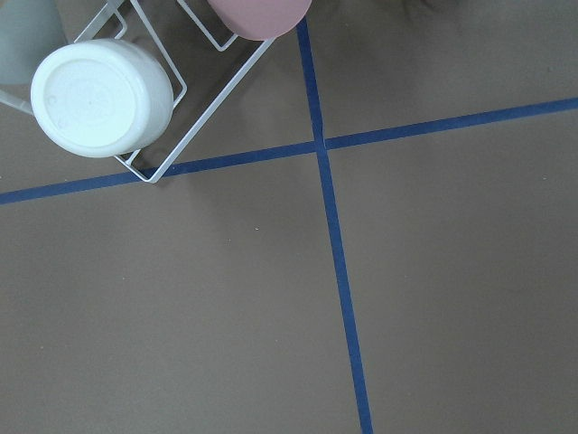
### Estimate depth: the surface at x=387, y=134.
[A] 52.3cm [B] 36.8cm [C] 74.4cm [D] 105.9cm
[B] 36.8cm

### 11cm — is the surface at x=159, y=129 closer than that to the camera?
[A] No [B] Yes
[A] No

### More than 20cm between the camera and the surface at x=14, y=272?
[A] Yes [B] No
[A] Yes

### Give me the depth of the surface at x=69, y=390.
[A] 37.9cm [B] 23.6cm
[A] 37.9cm

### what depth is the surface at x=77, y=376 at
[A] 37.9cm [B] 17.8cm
[A] 37.9cm

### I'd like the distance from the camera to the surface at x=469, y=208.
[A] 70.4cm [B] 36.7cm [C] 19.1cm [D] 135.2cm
[B] 36.7cm

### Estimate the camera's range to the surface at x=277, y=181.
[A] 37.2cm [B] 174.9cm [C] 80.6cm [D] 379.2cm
[A] 37.2cm

